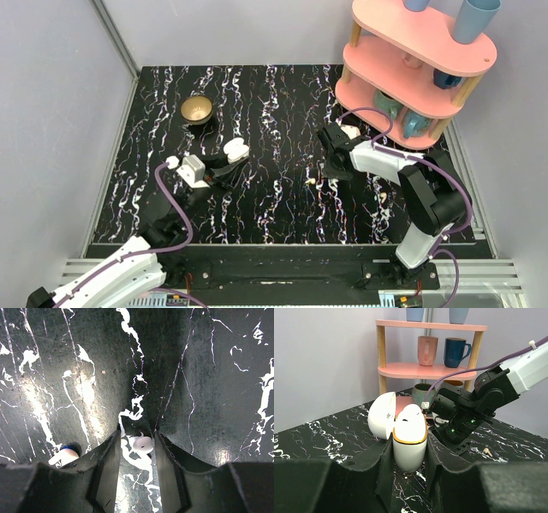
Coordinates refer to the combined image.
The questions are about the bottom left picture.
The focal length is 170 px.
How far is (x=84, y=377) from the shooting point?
131 mm

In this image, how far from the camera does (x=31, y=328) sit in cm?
11.7

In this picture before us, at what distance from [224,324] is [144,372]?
0.210ft

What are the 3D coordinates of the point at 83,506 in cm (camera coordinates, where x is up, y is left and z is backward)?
(-3.5, 2.0, -6.1)

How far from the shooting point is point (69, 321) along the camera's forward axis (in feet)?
0.38

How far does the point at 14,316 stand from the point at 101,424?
0.10m

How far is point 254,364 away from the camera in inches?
4.92

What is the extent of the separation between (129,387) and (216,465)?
11.6cm

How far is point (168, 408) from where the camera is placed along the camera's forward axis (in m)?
0.14

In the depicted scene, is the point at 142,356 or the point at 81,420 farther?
the point at 81,420

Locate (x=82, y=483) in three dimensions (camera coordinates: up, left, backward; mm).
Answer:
(-22, 18, -53)

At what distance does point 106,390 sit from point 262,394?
0.13 metres

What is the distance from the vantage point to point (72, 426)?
0.492ft

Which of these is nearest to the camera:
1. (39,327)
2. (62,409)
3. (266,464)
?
(266,464)

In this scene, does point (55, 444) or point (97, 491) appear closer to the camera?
point (97, 491)

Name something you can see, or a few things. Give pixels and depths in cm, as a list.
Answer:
- white earbud (143, 444): 14.4 cm

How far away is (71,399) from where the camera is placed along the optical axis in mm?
139

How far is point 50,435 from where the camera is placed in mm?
154
